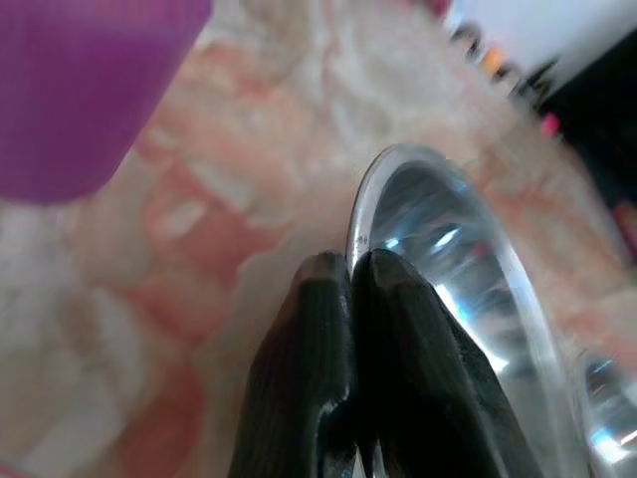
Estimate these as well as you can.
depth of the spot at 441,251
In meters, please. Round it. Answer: I'd estimate 0.20 meters.
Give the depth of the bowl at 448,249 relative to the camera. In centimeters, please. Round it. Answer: Looks like 20 centimeters.
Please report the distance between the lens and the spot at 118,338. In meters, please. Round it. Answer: Approximately 0.12 meters.
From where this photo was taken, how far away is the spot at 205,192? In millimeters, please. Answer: I'd say 174 millimeters.
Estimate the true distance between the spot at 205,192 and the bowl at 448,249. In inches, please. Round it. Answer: The distance is about 5 inches.
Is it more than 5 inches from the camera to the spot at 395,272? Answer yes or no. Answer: no
